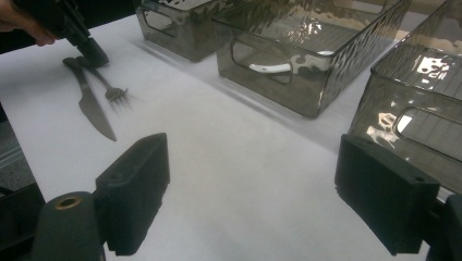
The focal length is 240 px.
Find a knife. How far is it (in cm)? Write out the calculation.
Pixel: (88, 104)
Edge pixels: (80, 104), (95, 96)
Size in the image = √((95 − 80)² + (104 − 96)²) = 17 px
Real size ≈ 2.1 cm
Depth = focal length × real size / size in the image = 240 × 2.1 / 17 = 29.6 cm
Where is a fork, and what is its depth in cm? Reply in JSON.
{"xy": [116, 94], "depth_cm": 31.0}
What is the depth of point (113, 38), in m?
0.43
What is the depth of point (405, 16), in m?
0.39
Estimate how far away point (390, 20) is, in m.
0.30
